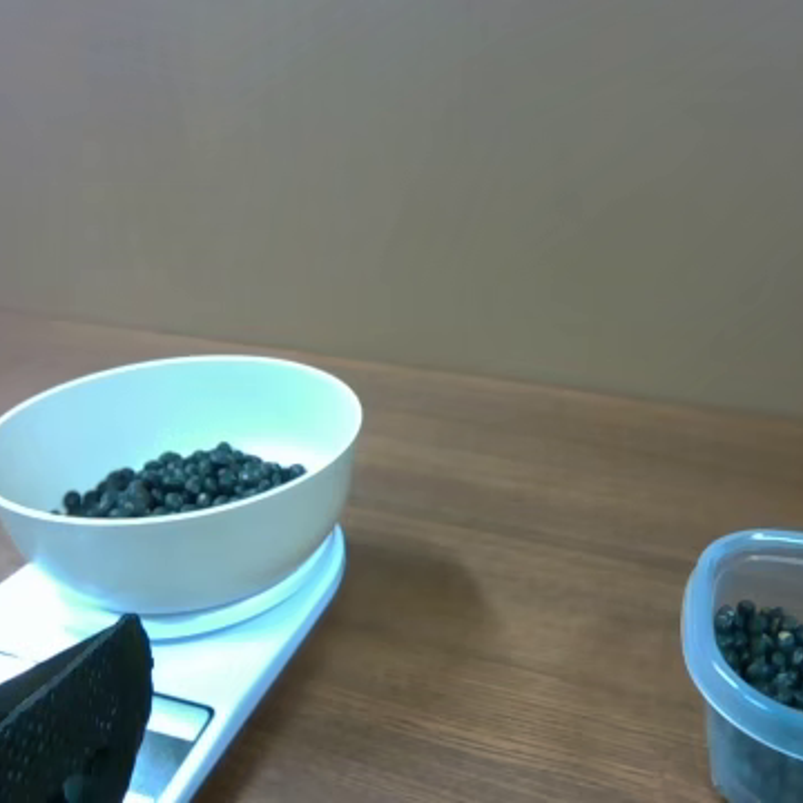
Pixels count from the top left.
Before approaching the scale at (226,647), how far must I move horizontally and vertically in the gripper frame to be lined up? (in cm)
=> Left by 12.3 centimetres, then down by 16.0 centimetres
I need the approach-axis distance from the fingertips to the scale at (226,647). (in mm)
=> Approximately 170 millimetres
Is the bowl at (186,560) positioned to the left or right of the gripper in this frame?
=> Left
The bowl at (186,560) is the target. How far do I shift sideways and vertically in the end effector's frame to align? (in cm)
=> Left by 12.5 centimetres, then down by 10.3 centimetres
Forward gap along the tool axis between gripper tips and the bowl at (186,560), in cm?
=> Approximately 15.7 centimetres
